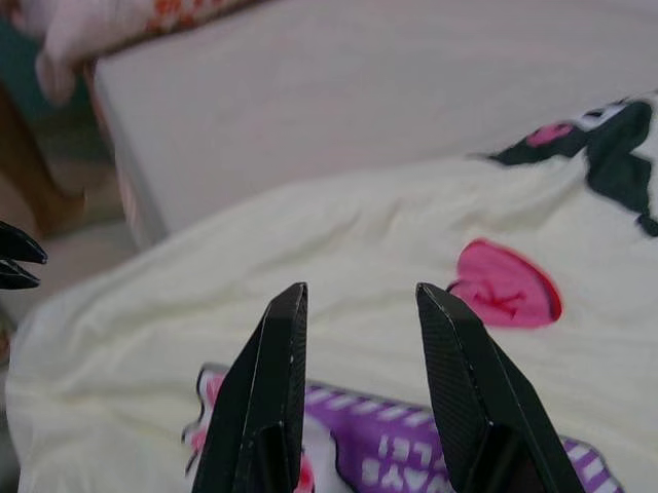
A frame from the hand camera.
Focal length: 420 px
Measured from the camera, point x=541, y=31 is 812 mm away.
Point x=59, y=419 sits 234 mm from the camera.
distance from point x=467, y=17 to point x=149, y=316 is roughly 870 mm
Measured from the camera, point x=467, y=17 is 853 mm away.
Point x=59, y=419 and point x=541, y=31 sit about 954 mm from each other.
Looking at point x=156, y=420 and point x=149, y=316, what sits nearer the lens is point x=156, y=420.
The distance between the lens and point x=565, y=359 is 248 mm.
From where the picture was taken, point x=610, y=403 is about 221 mm away.
